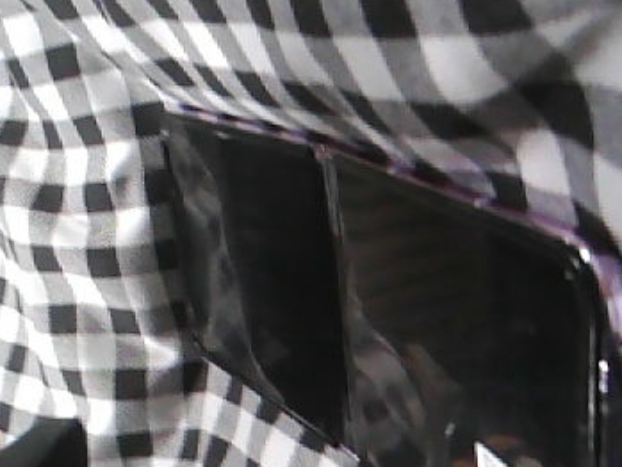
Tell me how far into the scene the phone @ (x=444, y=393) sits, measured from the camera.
Roughly 6.1 in.

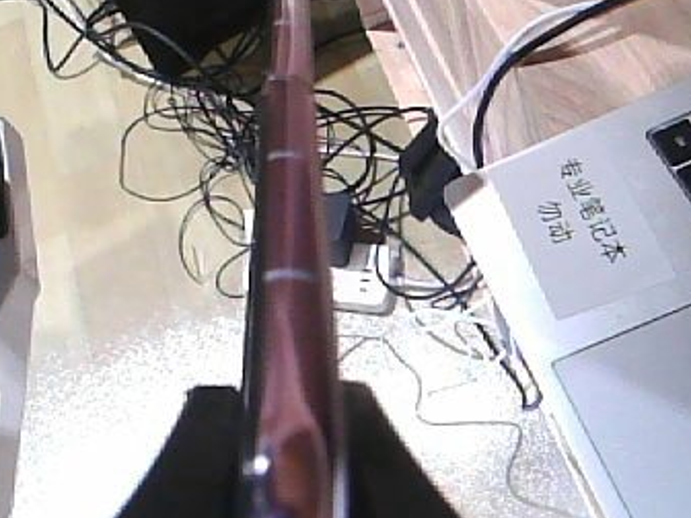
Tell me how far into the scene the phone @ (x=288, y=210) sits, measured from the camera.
Roughly 4.5 in.

